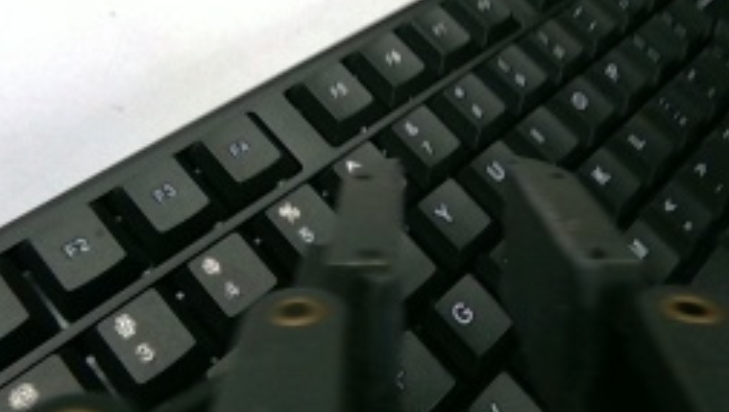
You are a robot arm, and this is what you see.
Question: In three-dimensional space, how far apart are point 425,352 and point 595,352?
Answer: 54 mm

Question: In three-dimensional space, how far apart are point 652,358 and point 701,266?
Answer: 105 mm

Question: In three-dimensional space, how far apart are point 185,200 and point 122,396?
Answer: 39 mm

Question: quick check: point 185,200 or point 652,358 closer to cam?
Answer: Point 652,358

